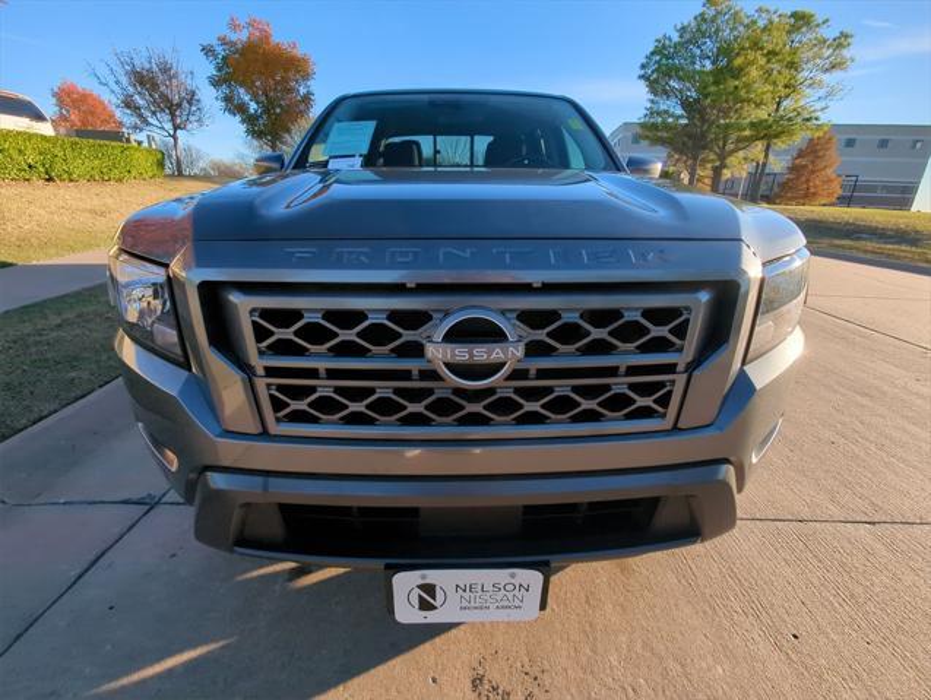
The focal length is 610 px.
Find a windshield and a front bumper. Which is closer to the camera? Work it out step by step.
Windshield: pixel (455, 135), depth ≈ 271.4 cm
Front bumper: pixel (456, 475), depth ≈ 139.3 cm
Depths: 139.3 < 271.4
Closer to the camera: front bumper
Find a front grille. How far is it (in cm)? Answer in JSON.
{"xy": [412, 398], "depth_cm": 138.1}
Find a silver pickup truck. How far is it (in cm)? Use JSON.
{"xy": [455, 348], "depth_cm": 129.5}
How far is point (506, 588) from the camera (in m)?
1.469
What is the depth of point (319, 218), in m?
1.352
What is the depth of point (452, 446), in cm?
137.4
